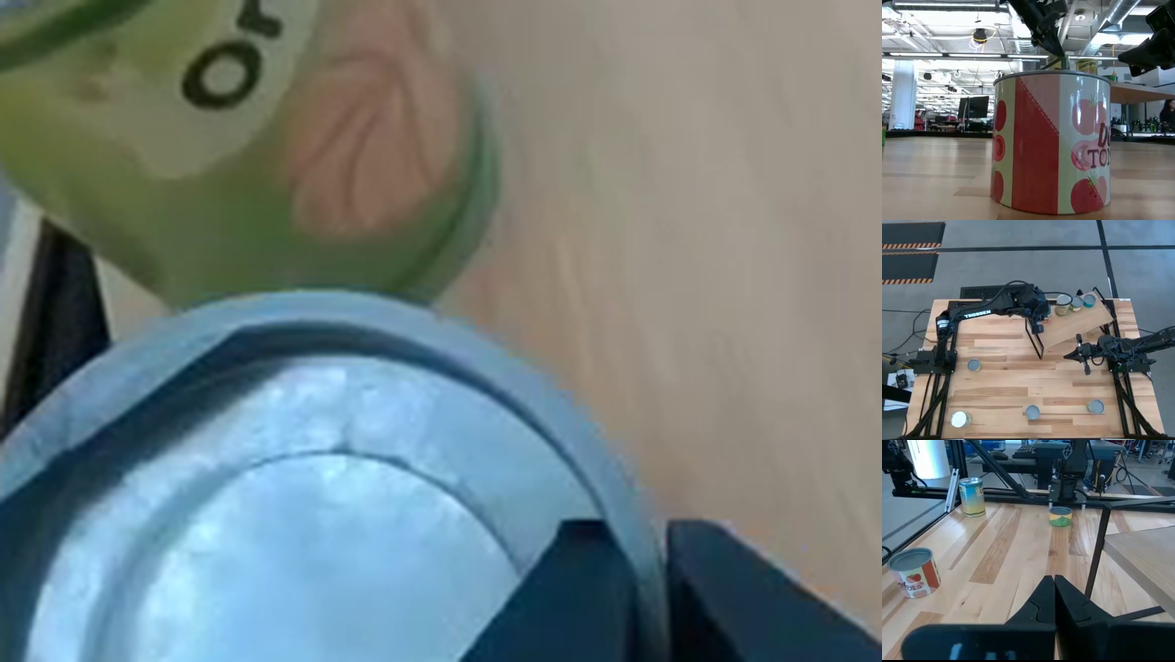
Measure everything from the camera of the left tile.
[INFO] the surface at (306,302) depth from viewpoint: 118 millimetres
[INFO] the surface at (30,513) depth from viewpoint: 122 millimetres
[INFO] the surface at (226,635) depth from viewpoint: 117 millimetres
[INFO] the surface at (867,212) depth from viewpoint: 198 millimetres
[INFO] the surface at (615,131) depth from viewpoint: 217 millimetres
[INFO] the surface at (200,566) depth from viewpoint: 119 millimetres
